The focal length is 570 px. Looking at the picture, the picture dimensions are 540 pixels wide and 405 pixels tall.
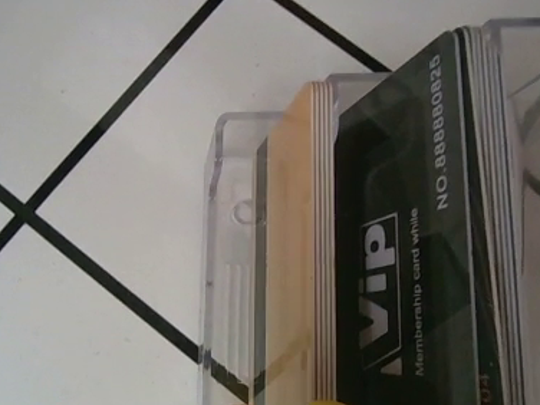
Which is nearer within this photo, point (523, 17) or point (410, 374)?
point (410, 374)

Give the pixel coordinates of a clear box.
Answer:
(226, 219)

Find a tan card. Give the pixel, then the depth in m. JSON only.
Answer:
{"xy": [292, 305], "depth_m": 0.115}

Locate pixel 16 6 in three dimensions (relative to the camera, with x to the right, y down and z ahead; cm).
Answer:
(-7.9, -6.1, 17.7)

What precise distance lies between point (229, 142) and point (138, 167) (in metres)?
0.027

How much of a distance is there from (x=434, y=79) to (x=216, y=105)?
0.088 m

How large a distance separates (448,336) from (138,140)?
0.113 metres

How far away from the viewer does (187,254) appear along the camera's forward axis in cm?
16.1

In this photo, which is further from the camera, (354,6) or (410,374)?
(354,6)

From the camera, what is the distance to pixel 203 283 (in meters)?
0.158

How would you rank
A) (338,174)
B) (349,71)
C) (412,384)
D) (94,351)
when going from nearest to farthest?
(412,384) → (338,174) → (94,351) → (349,71)

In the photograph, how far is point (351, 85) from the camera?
4.56 inches

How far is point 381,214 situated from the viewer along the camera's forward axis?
0.102 meters

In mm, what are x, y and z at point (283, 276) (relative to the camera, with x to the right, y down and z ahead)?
(3, 16, 123)

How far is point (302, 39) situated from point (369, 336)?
0.106 meters

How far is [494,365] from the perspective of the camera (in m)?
0.078

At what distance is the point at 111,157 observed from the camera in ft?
0.547

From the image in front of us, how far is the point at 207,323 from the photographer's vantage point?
0.156 meters

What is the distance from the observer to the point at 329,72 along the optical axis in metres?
0.174

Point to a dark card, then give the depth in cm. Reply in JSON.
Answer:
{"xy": [401, 262], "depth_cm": 9.6}
